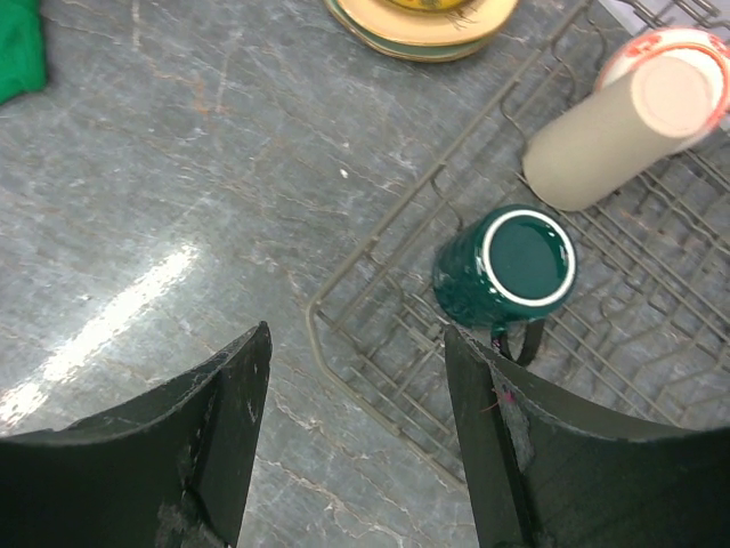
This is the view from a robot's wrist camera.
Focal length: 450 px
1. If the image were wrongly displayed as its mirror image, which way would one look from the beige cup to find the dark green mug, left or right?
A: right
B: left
A
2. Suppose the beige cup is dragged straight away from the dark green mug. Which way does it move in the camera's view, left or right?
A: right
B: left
A
